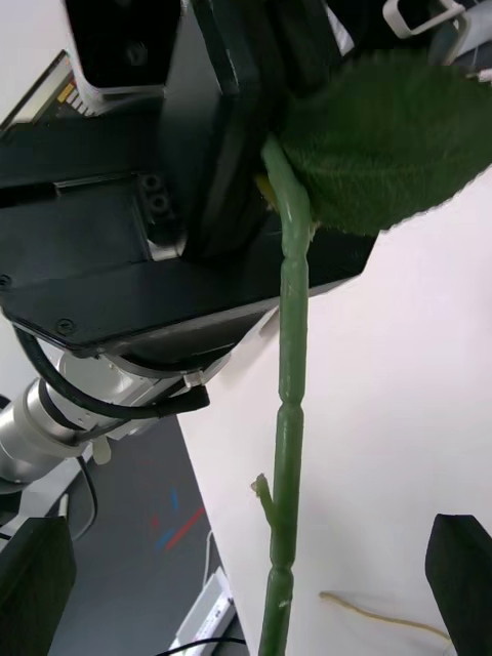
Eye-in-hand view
Q: Is point [417, 456] further away from the camera than point [368, 404]?
A) Yes
B) No
A: B
Q: Depth order question: does point [330, 273] come after point [238, 525] going away from the camera?
A) No
B) Yes
A: A
Q: Guess how far point [263, 395] is from the lens.
A) 280 mm
B) 587 mm
A: B
Q: what is distance of point [91, 215] to the camera
A) 119 mm
B) 227 mm
A: A
Q: Distance of point [381, 134] from the lens?
A) 127 mm
B) 25 mm
C) 74 mm
D) 43 mm
A: C
Q: How much distance lies between point [417, 456] and point [263, 395], point to point?
A) 426 mm
B) 718 mm
C) 150 mm
D) 253 mm
A: D
